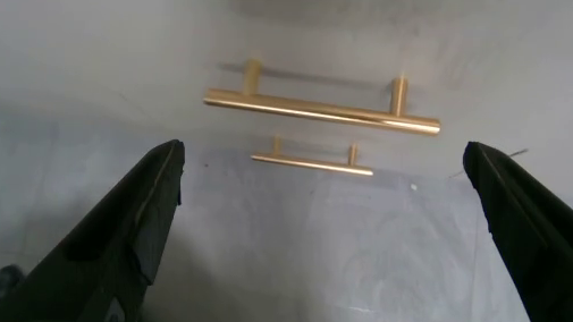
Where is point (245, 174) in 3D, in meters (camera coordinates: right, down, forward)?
(-0.075, 0.024, 0.692)

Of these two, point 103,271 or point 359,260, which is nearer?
point 103,271

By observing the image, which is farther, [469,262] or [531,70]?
[469,262]

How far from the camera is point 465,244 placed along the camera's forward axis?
2.152ft

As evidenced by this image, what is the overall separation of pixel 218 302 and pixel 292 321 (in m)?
0.14

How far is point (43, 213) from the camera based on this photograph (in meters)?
0.70

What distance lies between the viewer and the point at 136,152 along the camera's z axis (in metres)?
0.72

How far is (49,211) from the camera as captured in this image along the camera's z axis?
70.5 cm

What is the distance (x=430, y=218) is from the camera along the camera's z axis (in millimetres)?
664

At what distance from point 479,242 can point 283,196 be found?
0.36 meters

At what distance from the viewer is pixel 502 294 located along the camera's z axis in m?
0.64

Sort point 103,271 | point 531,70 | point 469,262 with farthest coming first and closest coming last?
1. point 469,262
2. point 531,70
3. point 103,271

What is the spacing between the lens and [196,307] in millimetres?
664

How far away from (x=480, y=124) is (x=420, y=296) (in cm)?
45.3

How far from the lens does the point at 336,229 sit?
26.32 inches

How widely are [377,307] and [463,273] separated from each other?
0.542ft

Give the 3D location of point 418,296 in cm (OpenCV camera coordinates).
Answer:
(23.3, 24.0, 64.9)

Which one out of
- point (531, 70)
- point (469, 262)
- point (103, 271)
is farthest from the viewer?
point (469, 262)

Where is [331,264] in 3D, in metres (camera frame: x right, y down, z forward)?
(0.081, 0.185, 0.661)

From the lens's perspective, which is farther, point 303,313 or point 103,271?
point 303,313

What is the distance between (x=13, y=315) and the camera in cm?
7.9

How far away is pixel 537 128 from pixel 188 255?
57.2 cm

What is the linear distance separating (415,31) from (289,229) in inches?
20.93
